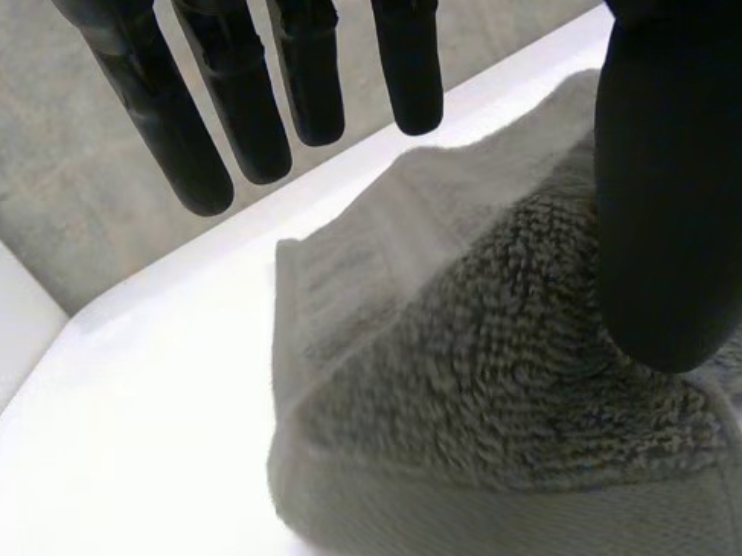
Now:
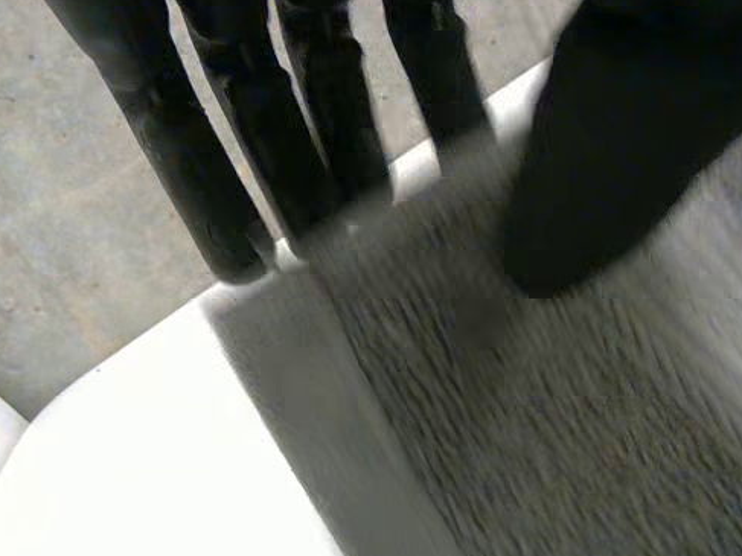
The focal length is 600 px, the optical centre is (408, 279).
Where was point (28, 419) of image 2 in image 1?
[69, 316]
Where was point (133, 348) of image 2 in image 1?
[153, 267]
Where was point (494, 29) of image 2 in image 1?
[455, 37]
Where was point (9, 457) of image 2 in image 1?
[56, 338]
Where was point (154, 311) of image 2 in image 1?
[171, 241]
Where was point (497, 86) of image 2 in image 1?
[456, 82]
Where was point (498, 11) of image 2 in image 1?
[460, 23]
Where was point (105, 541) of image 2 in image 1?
[128, 367]
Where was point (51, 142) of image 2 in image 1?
[102, 103]
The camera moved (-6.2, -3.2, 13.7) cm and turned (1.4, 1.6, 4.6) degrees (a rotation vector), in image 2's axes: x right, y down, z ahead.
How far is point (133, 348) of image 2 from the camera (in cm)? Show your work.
In image 1: (153, 267)
Lens distortion: small
Corrected for the turn = (153, 267) rotated by (-1.4, -1.6, -4.6) degrees = (133, 303)
Shift in y = 303 - 348 = -45 px
Pixels from centre = 303 - 279 = 24 px
Depth = (focal length · move down - pixels from centre · move ahead) / shift = (600 · (-3.2) - 24 · 13.7) / (-45) = (-1920 - 328.8) / (-45) = -2248.8 / (-45) = 50.0 cm
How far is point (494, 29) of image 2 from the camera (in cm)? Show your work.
In image 1: (455, 37)
Lens distortion: small
Corrected for the turn = (455, 37) rotated by (-1.4, -1.6, -4.6) degrees = (419, 52)
Shift in x = 419 - 494 = -75 px
Pixels from centre = 419 - 408 = 11 px
Depth = (focal length · move right - pixels from centre · move ahead) / shift = (600 · (-6.2) - 11 · 13.7) / (-75) = (-3720 - 150.7) / (-75) = -3870.7 / (-75) = 51.6 cm
